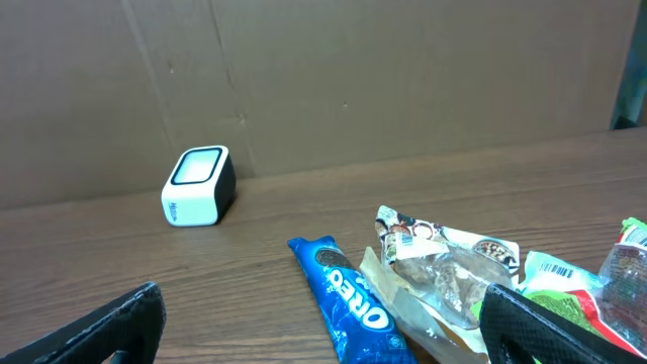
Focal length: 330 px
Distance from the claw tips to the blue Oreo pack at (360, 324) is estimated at 20cm.
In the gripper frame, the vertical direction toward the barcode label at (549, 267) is down.
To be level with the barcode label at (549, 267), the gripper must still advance 16cm.
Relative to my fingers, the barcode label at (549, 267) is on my right.
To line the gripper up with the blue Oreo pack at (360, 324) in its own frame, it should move 3cm right and 15cm down.
